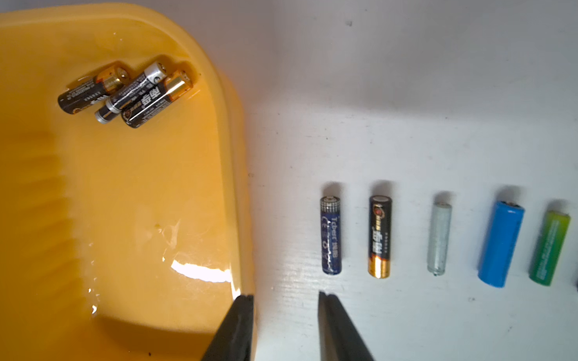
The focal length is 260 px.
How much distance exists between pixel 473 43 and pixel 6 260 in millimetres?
311

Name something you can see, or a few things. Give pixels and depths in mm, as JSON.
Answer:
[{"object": "white tabletop", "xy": [435, 88], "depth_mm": 159}]

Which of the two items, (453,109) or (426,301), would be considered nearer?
(453,109)

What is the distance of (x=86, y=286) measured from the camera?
0.702 feet

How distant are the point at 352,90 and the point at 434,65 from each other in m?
0.049

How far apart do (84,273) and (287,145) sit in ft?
0.621

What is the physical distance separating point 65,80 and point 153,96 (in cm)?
6.7

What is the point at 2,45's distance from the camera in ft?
0.412

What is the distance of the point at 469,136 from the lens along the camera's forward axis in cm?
16.4

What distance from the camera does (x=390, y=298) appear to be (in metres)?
0.194

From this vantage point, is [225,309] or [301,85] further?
[225,309]

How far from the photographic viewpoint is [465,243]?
180 mm

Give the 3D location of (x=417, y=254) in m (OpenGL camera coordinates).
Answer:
(0.086, -0.045, -0.185)

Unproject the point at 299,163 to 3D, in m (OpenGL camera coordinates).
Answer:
(0.007, 0.012, -0.177)

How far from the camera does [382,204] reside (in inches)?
6.59

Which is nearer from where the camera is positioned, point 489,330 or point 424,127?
point 424,127

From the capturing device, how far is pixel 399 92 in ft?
0.529

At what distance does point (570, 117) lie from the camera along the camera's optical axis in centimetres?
15.6
